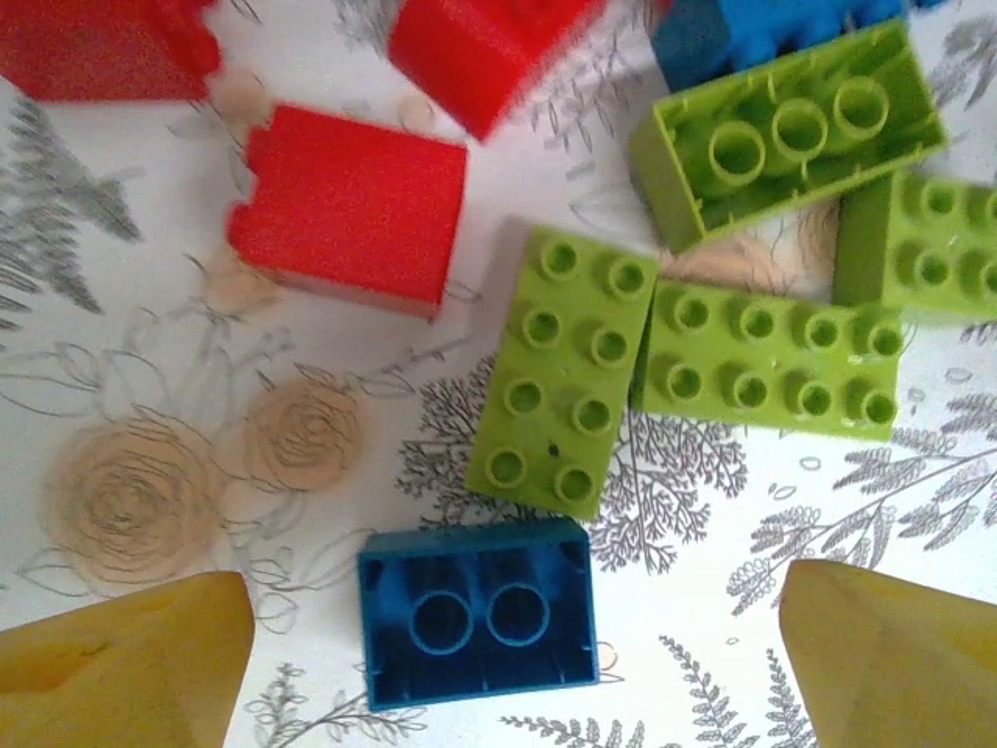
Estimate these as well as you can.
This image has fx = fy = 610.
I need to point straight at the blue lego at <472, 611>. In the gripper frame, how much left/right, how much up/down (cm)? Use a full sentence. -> The sideways and vertical offset from the gripper's axis to the blue lego at <472, 611> is 1 centimetre to the left and 3 centimetres down.
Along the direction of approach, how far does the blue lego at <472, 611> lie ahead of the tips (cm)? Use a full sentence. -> The blue lego at <472, 611> lies ahead of the gripper tips, along the gripper axis, by 2 centimetres.
